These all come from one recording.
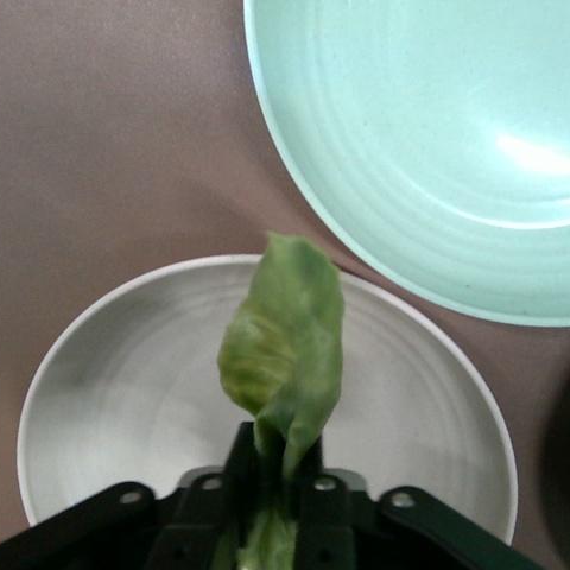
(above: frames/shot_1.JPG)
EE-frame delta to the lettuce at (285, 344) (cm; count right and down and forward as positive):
[0.3, -4.8, -2.3]
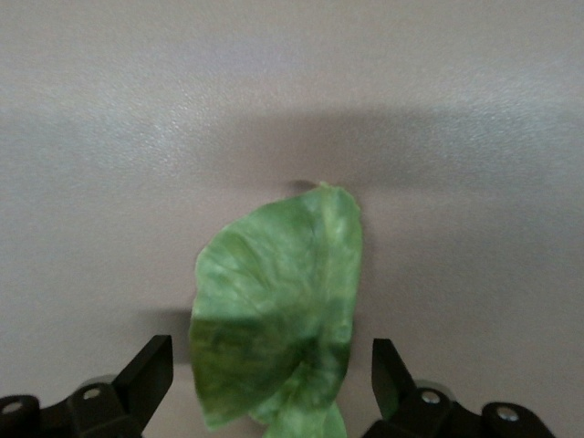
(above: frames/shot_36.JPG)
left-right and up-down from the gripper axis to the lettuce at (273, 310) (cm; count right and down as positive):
[0.2, -3.0]
